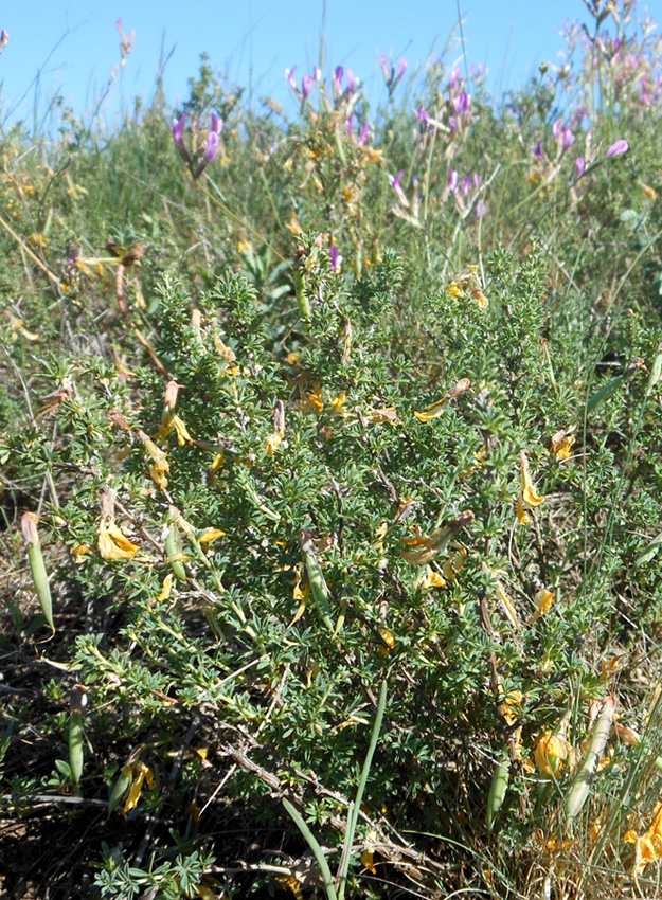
**Question:** Of the green seed pod at (589, 762) and the spot at pixel (336, 379), which is a longer way from the camera?
**Answer:** spot at pixel (336, 379)

**Question:** Could you tell me how far apart the green seed pod at (589, 762) and the spot at pixel (512, 707) really are in metres? No need to be exact.
**Answer:** 0.04

**Question:** What's the camera's distance to the yellow flower at (526, 491) in metres? No need to be exact.
**Answer:** 0.39

**Question:** I'm checking: the spot at pixel (569, 667) further than 0.3 m from the camera?
**Answer:** yes

**Question:** Camera distance of the spot at pixel (512, 707) in metres? No need to be exact.
**Answer:** 0.41

**Question:** Find the distance between the spot at pixel (88, 436) and the camera. (in metres) No need to be exact.
**Answer:** 0.40

